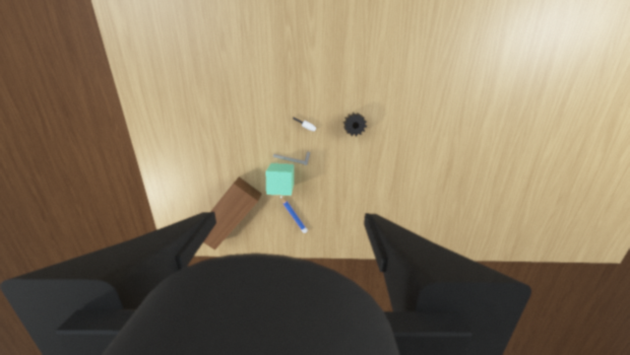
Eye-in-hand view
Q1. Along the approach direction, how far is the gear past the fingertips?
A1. Still 10.8 inches.

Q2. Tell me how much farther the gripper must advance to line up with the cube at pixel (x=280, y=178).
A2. 9.9 inches more.

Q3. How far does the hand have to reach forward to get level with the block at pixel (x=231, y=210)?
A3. 10.3 inches along the approach axis.

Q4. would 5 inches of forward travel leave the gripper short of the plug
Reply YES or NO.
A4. YES.

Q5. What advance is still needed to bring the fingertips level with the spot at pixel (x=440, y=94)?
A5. Close to 11.2 inches.

